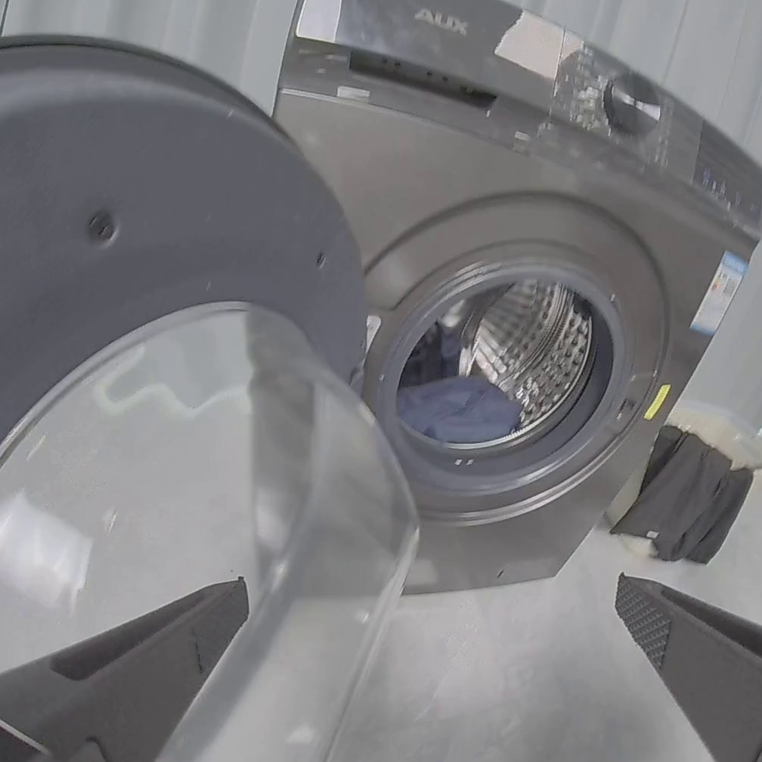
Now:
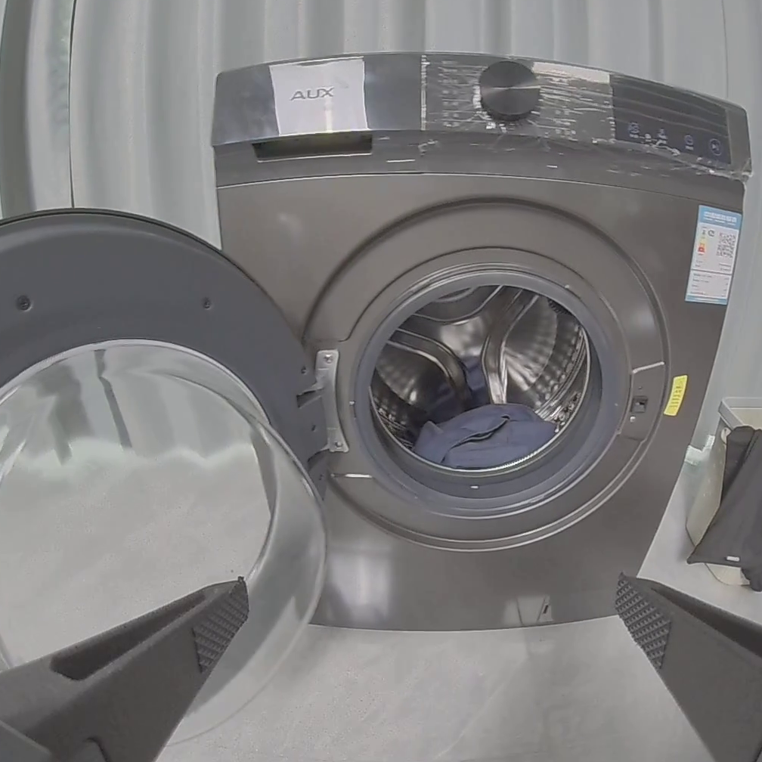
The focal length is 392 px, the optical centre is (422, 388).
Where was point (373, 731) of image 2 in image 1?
[350, 702]
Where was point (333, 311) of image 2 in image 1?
[389, 274]
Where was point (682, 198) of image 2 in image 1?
[718, 243]
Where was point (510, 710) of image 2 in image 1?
[472, 669]
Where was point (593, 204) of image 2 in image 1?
[656, 230]
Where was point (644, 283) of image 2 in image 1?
[666, 306]
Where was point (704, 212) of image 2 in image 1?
[726, 257]
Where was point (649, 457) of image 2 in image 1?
[620, 451]
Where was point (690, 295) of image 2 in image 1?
[694, 323]
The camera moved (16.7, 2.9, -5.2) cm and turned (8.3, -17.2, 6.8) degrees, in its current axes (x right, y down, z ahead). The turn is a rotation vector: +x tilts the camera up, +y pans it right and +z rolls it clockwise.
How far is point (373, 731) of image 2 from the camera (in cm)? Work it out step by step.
In image 1: (350, 702)
Lens distortion: too large to triangulate
Depth ≈ 47.8 cm
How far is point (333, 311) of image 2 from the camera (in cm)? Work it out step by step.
In image 1: (389, 274)
Lens distortion: small
Corrected for the turn = (389, 274) rotated by (-8.3, 17.2, -6.8) degrees = (497, 330)
Disparity in x = 497 - 333 = 164 px
Pixels from centre = 497 - 422 = 75 px
Depth = (focal length · move right - pixels from centre · move ahead) / disparity = (392 · 16.7 - 75 · (-5.2)) / 164 = (6546.4 - (-390)) / 164 = 6936.4 / 164 = 42.3 cm
